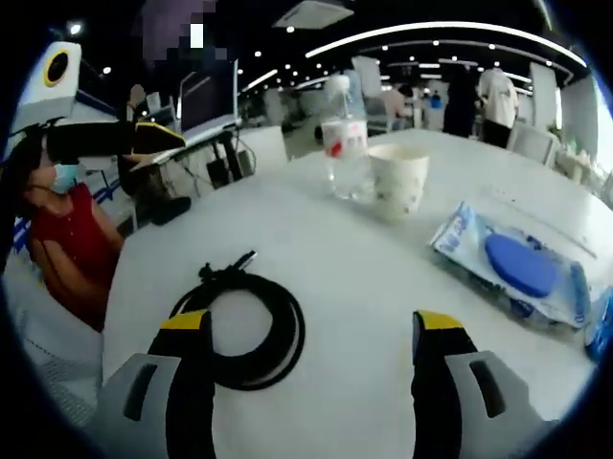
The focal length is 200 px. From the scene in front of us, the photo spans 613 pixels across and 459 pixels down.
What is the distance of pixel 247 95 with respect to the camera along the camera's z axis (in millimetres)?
3936

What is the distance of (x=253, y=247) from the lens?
227 millimetres

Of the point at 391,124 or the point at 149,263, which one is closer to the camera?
the point at 149,263

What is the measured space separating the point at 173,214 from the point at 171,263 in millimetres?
167

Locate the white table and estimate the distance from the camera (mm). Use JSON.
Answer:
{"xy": [383, 316], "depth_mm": 131}

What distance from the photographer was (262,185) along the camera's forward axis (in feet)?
1.308

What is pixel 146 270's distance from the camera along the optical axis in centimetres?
21.4

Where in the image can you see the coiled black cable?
(245, 325)

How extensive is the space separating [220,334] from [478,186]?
0.425 meters

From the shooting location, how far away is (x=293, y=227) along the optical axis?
0.819 ft

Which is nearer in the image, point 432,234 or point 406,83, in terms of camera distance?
point 432,234

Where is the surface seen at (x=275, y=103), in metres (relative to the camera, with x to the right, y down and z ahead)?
(-0.881, -3.058, 4.381)

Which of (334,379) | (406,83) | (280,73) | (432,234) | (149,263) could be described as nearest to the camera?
(334,379)

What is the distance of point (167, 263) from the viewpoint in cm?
22.2

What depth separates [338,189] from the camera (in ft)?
0.960

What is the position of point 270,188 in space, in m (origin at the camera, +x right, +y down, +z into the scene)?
(-0.075, -0.069, 0.373)

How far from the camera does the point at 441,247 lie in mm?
157

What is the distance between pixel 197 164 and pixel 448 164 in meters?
1.599

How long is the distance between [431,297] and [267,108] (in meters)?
5.285
